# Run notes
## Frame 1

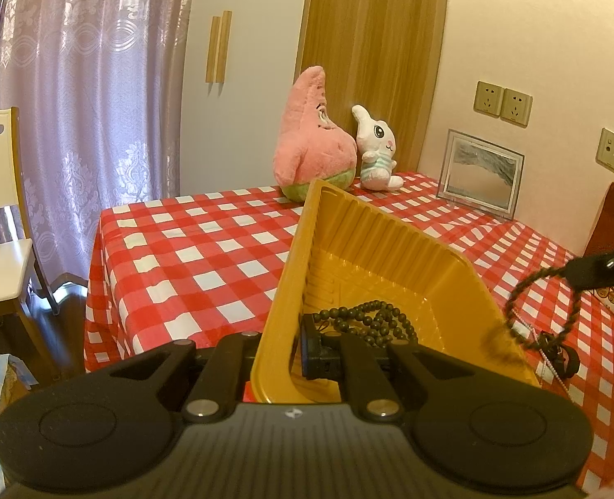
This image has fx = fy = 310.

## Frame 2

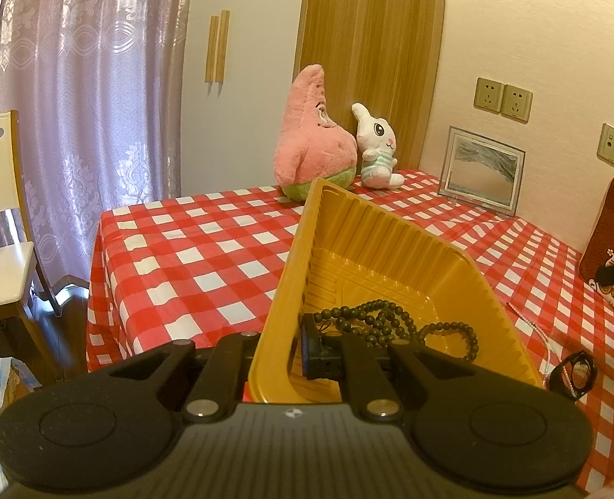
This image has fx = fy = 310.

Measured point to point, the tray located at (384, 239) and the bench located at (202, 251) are 21.1 centimetres apart.
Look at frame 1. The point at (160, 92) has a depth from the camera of 105.4 centimetres.
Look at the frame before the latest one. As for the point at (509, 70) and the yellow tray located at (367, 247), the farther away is the point at (509, 70).
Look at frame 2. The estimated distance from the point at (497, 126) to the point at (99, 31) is 142.6 centimetres.
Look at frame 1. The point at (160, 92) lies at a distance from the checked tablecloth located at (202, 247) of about 106.0 centimetres.
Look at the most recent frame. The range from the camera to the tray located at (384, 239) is 32.8 centimetres.
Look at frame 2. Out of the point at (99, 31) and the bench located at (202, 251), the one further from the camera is the point at (99, 31).
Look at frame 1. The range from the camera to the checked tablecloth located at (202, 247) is 36.5 centimetres.
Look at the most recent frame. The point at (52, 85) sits 73.2 centimetres from the camera.
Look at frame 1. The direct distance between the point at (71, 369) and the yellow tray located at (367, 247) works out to 123.3 centimetres.
